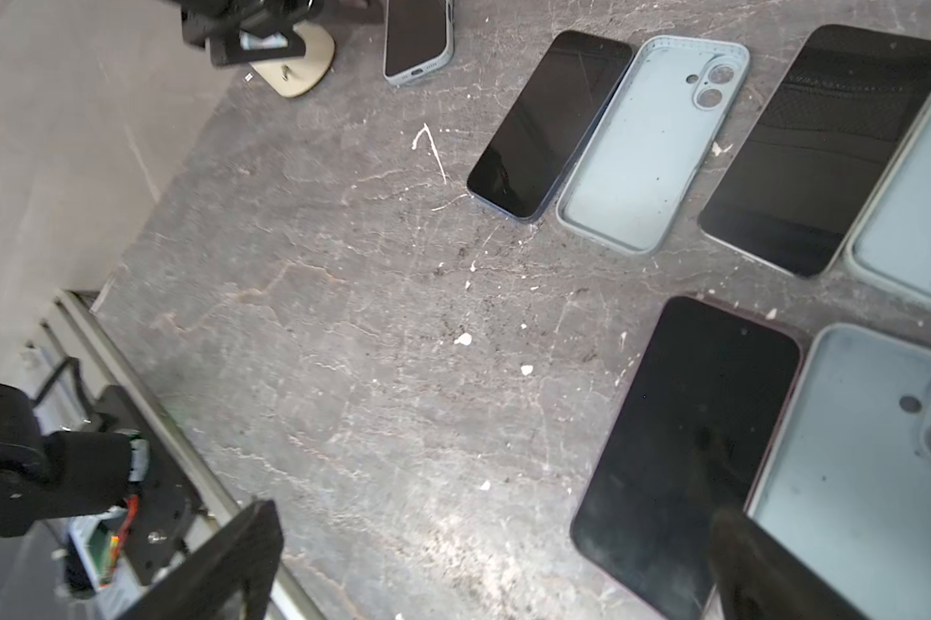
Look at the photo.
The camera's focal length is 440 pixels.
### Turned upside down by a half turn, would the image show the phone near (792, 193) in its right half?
no

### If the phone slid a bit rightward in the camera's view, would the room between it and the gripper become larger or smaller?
larger

